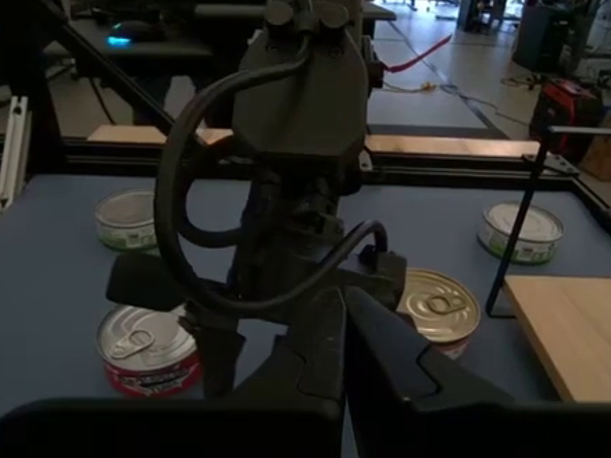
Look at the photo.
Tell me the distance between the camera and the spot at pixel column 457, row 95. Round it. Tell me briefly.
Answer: Maybe 152 in.
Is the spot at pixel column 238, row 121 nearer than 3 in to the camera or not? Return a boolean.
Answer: False
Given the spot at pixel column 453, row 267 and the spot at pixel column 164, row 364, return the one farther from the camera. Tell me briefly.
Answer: That would be the spot at pixel column 453, row 267.
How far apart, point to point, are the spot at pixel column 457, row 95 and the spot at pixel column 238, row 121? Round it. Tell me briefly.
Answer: I get 160 in.
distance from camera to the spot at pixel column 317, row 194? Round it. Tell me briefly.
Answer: 9 in or so.
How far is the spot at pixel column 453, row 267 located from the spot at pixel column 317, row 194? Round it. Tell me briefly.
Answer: Roughly 12 in.
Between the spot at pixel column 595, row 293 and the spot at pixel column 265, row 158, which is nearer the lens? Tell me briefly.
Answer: It's the spot at pixel column 265, row 158.
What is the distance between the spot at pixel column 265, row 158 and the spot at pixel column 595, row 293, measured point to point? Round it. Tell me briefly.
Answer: Roughly 13 in.
